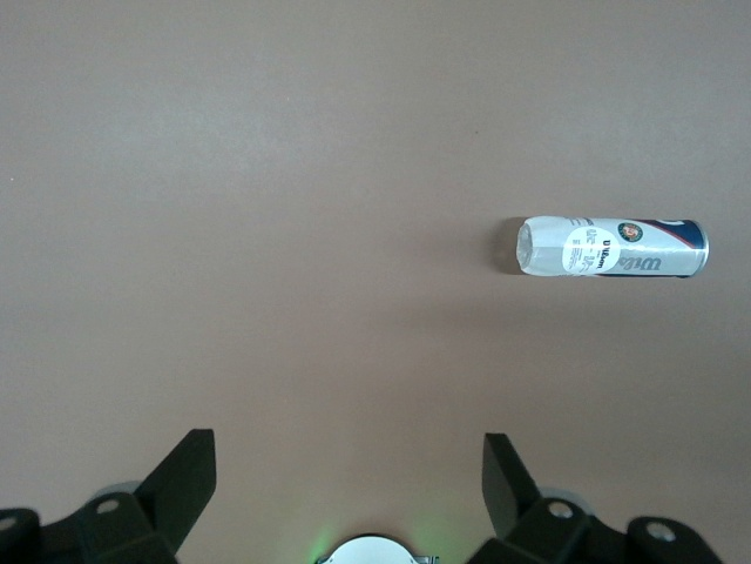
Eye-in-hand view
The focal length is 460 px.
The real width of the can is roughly 7.0cm.
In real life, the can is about 22.8cm long.
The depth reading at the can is 54.2cm.
